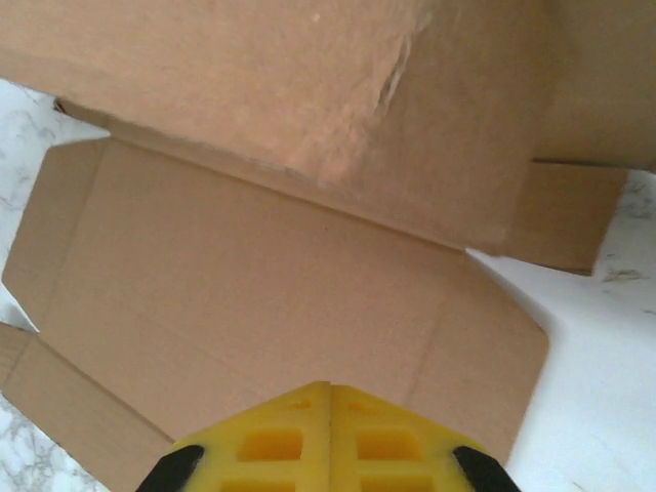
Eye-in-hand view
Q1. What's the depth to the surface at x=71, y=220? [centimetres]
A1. approximately 30.6 centimetres

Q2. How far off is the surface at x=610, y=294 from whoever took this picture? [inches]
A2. approximately 6.6 inches

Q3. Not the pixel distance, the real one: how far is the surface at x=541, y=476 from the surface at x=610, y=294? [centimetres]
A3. approximately 8.1 centimetres

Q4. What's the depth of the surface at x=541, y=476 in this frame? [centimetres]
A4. approximately 16.8 centimetres

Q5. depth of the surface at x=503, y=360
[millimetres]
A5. approximately 179 millimetres

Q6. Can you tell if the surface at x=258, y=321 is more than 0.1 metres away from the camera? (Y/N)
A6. Y

